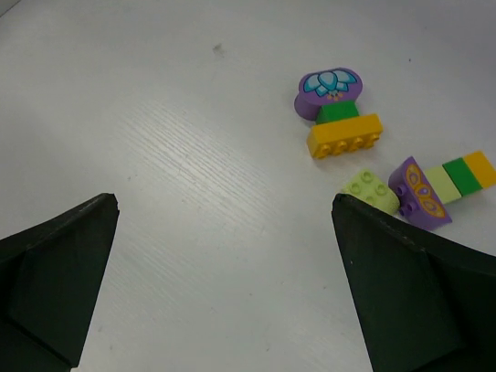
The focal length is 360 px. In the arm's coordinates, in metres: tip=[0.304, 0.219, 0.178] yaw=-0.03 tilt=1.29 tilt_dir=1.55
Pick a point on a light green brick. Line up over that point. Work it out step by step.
Light green brick: at (372, 190)
Going straight down, the gripper lands at: (234, 263)
Gap right in the picture ≈ 0.123 m
Gap up in the picture ≈ 0.059 m
Picture right, in the arm's axes = (cos(yaw), sin(yaw)) = (cos(-0.03), sin(-0.03)) = (1.000, -0.030)
Picture up, in the arm's axes = (-sin(yaw), cos(yaw)) = (0.030, 1.000)
Move = gap right × picture right + gap up × picture up = 0.123 × (1.000, -0.030) + 0.059 × (0.030, 1.000) = (0.125, 0.055) m
New position = tip + move = (0.304, 0.219) + (0.125, 0.055) = (0.429, 0.274) m
Length of the move = √(0.125² + 0.055²) = 0.137 m
Lined up to begin with (within 0.02 m)? 0.137 ≥ 0.02, so no
